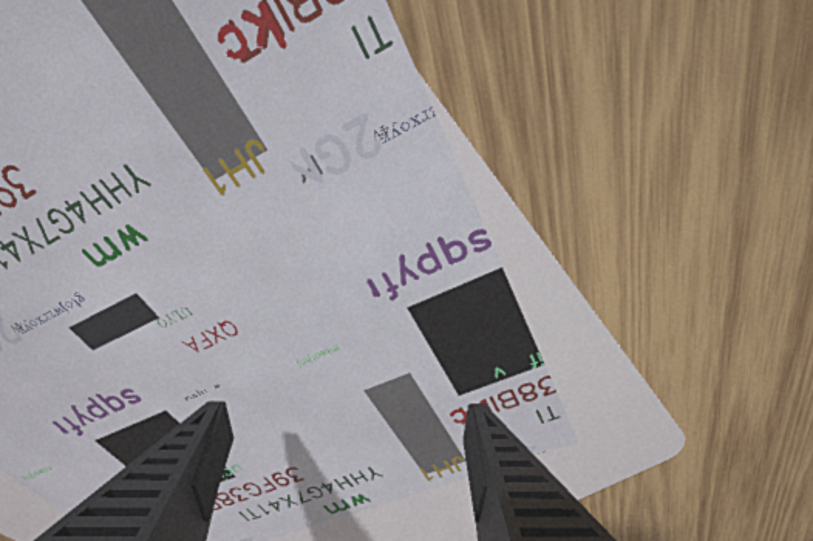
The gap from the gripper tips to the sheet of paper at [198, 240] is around 0.07 m.
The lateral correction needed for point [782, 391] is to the right.
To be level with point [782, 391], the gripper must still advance 0.02 m.
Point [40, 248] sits 0.10 m from the gripper's fingertips.
